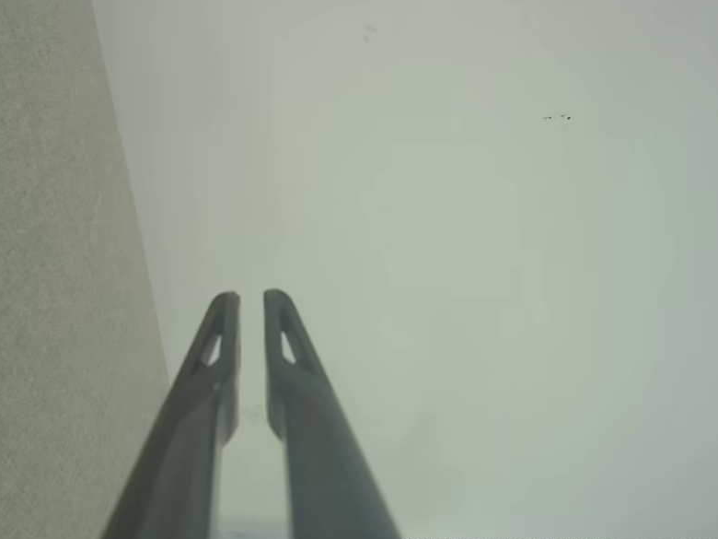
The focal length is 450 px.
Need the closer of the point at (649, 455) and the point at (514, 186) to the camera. point at (514, 186)
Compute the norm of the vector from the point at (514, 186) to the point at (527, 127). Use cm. 7.6
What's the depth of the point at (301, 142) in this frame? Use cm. 57.6
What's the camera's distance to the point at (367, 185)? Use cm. 61.4
